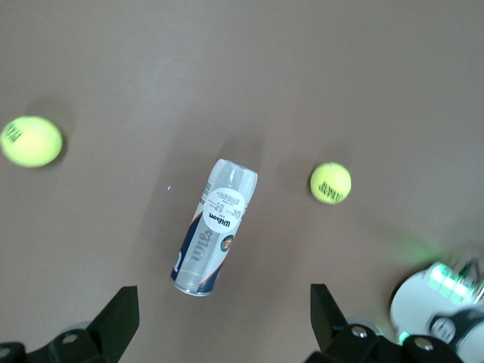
The fingertips would draw level with the can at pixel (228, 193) after a forward move of 28 centimetres.
